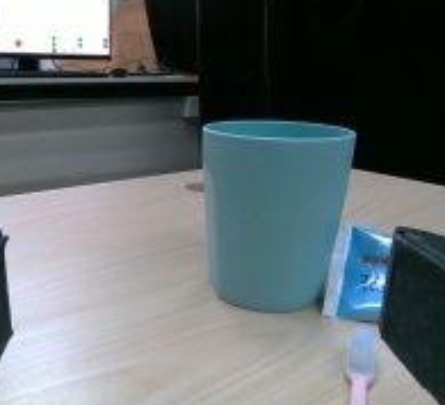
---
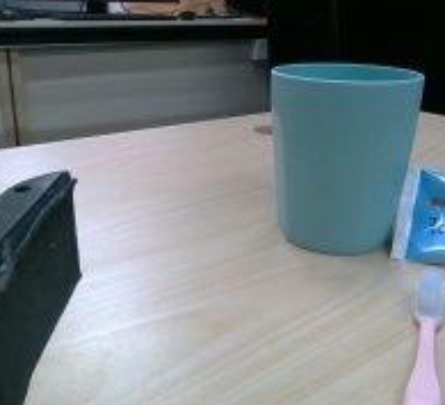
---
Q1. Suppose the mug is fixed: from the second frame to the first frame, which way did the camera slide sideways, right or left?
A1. right

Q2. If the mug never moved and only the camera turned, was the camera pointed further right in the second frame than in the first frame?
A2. no

